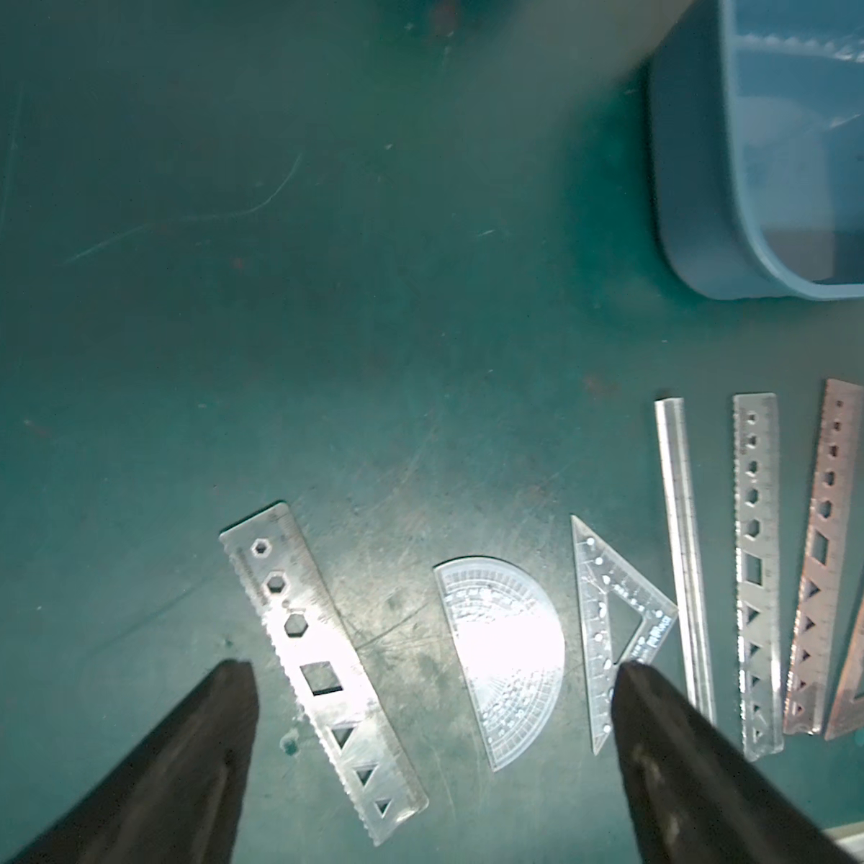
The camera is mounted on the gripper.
- how far r the fingers from the protractor near (504, 659)
- ~17.0 cm
- What is the Euclidean distance from the gripper fingertips to the short stencil strip near (325, 672)?
- ~15.4 cm
